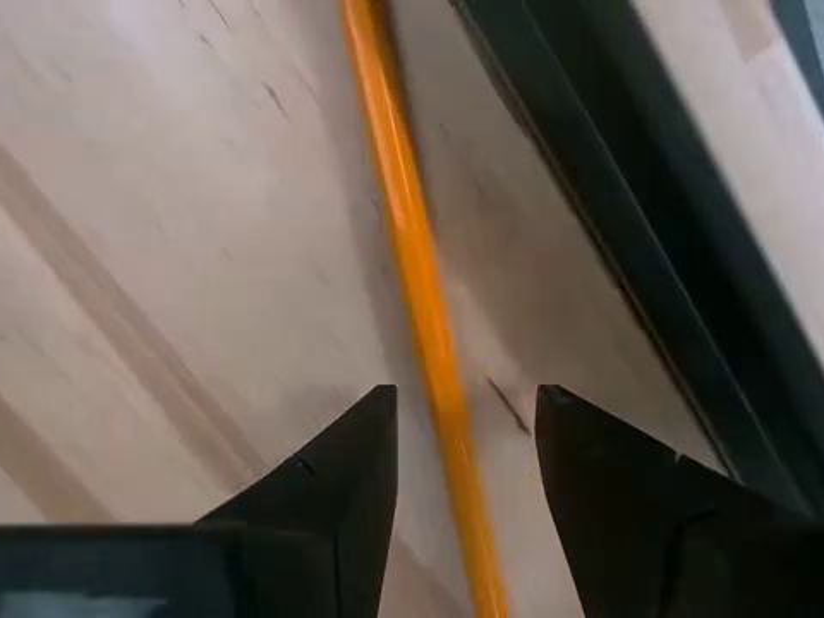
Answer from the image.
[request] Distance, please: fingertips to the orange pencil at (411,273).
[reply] 2.9 centimetres.
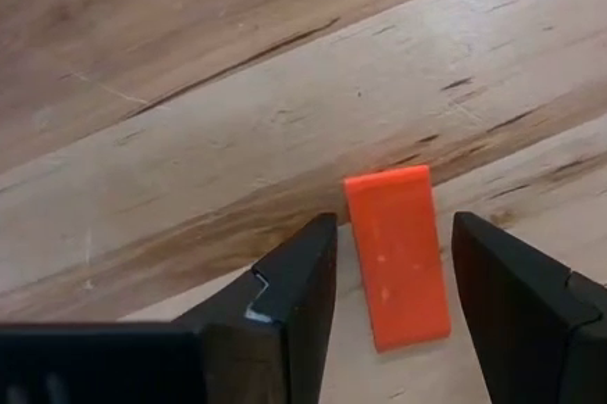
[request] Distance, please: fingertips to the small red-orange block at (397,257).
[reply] 0.7 centimetres.
